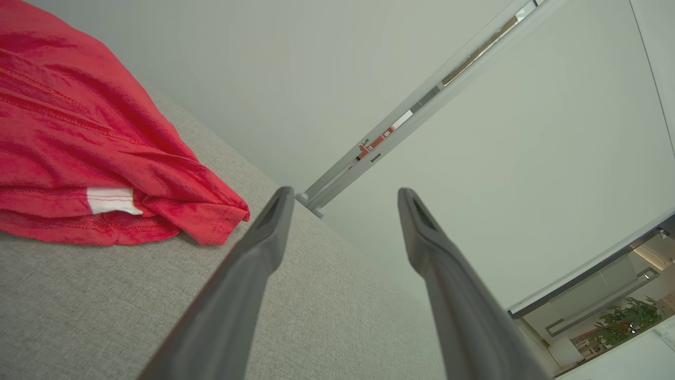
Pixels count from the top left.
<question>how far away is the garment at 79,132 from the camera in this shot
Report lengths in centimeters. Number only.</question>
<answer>18.5</answer>
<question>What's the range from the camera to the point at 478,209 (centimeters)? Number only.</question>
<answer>86.7</answer>
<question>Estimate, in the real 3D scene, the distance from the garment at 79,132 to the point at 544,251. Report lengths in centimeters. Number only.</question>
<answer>129.6</answer>
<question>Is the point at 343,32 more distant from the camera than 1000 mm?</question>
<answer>No</answer>
